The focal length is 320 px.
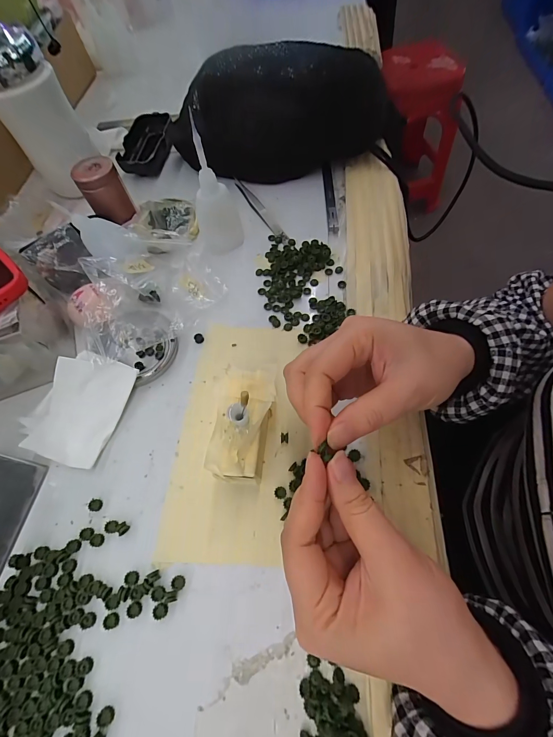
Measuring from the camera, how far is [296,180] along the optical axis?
0.400m

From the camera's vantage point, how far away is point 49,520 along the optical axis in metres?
0.246

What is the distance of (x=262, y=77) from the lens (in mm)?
347

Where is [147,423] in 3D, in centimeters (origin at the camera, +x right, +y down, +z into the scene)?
(-11.1, 4.7, 27.6)

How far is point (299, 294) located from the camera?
0.318m

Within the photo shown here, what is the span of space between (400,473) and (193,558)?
0.531 ft

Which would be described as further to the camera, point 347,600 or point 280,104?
point 280,104

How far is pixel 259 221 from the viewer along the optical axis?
14.52 inches

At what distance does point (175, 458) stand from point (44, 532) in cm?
10.7

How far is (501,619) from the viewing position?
0.595ft

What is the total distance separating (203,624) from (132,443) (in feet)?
0.461

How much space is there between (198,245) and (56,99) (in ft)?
0.734

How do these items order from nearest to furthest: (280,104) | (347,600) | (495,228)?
(347,600) < (280,104) < (495,228)

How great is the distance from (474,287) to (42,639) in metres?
1.789

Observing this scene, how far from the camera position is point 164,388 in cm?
28.9

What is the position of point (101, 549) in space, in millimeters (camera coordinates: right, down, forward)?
(-127, 131, 233)

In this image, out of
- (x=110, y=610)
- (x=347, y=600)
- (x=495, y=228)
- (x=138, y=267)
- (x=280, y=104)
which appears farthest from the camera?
(x=495, y=228)

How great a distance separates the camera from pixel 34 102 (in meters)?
0.339

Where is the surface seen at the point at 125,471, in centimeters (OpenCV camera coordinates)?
(-12.1, 8.3, 25.9)

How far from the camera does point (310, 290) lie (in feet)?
1.060

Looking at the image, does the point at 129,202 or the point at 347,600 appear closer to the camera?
the point at 347,600

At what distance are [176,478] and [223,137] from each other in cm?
39.8

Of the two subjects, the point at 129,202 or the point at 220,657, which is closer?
the point at 220,657
